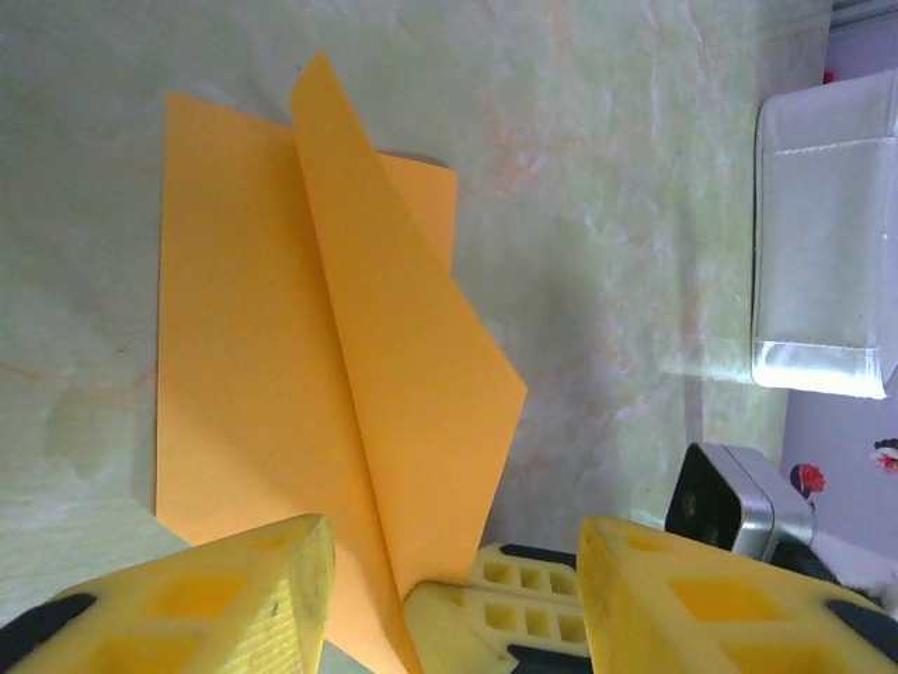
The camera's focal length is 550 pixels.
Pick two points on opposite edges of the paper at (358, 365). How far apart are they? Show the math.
Actual size: about 8.7 cm
Opposite edges: (158, 362), (509, 368)
Size in the image = sqrt((509 - 158)^2 + (368 - 362)^2) = 351 px
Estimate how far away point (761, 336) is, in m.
0.47
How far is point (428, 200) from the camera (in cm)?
19.1
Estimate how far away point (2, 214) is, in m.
0.11
